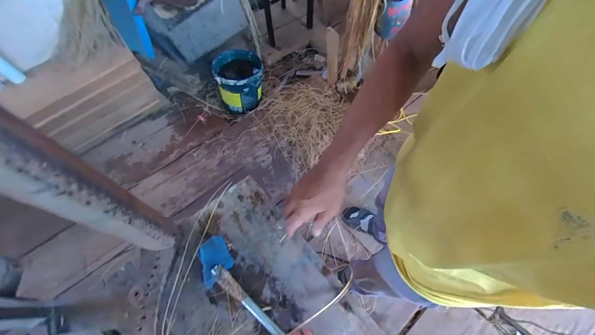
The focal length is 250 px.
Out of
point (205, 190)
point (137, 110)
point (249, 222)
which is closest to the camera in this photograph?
point (249, 222)

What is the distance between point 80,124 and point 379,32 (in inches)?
64.00

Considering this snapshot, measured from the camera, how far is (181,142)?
1525 millimetres

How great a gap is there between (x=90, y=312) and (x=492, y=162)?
0.68m

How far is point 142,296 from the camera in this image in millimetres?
497

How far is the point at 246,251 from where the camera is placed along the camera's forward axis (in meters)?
0.58

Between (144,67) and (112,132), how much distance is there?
0.45 meters

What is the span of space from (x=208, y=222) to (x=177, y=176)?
3.003ft

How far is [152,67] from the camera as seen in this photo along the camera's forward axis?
1.58m

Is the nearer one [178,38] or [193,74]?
[178,38]

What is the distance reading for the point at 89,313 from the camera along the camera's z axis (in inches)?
19.04

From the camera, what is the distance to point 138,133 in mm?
1608

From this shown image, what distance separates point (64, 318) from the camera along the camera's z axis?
47.6 cm

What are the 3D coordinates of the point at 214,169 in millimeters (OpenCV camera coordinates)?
(-469, 9, 1443)

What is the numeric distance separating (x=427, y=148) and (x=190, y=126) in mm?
1546

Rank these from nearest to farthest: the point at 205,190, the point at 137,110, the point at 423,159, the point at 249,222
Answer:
the point at 423,159, the point at 249,222, the point at 205,190, the point at 137,110

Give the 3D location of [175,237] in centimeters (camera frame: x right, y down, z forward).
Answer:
(-26.3, 15.1, 54.9)

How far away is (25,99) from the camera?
1381 millimetres

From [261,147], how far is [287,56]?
762 mm

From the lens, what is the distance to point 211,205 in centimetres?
63.7

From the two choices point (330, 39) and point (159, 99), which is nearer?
point (330, 39)

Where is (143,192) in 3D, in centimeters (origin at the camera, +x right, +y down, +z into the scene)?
(-83.8, 13.6, 138.7)
